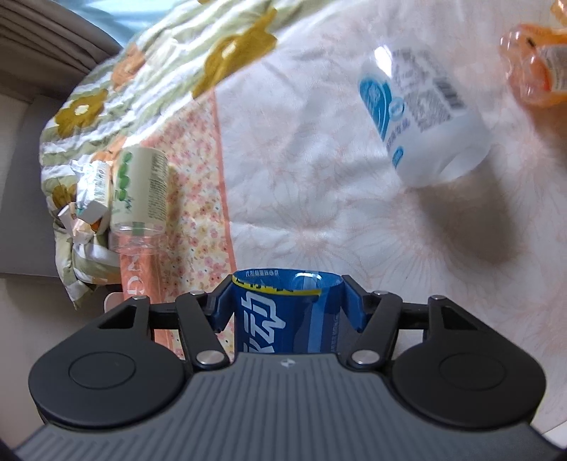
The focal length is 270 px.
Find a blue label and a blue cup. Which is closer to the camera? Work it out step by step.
Blue label: at (376, 95), depth ≈ 12.9 cm
Blue cup: at (286, 311), depth ≈ 10.4 cm
Depths: 10.4 < 12.9
Answer: blue cup
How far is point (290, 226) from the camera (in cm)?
19.6
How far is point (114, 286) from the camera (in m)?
1.052
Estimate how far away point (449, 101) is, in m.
0.100
